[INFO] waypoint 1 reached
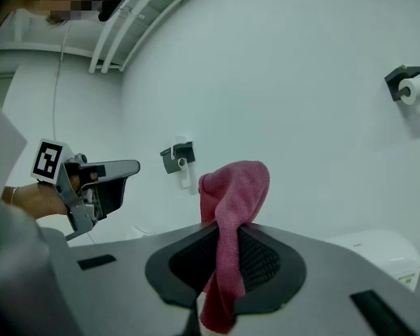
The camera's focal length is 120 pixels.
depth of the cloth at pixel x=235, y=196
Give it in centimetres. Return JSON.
{"estimate_cm": 10.0}
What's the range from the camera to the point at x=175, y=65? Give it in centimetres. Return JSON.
{"estimate_cm": 70.1}
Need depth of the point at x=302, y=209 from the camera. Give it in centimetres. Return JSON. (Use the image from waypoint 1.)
{"estimate_cm": 39.1}
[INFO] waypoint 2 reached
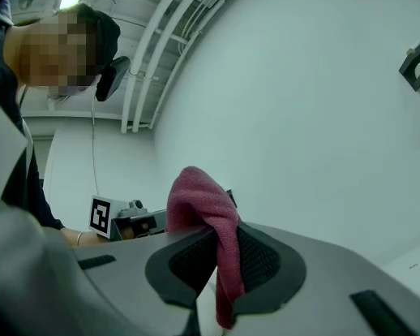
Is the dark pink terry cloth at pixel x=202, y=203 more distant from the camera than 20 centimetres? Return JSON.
{"estimate": false}
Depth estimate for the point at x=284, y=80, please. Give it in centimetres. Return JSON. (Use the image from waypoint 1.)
{"estimate_cm": 35.7}
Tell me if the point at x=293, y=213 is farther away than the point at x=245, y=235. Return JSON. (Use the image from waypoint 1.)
{"estimate": true}
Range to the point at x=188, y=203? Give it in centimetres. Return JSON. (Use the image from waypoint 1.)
{"estimate_cm": 77.7}
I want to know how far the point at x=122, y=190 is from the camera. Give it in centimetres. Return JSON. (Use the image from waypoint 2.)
{"estimate_cm": 138.3}
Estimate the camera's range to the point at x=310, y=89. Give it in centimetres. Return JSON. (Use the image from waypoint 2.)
{"estimate_cm": 32.5}
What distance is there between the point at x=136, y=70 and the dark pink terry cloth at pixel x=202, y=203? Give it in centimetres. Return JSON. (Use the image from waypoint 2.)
{"estimate_cm": 160.2}
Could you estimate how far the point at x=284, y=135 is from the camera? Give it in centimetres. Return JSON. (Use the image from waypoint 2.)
{"estimate_cm": 43.9}
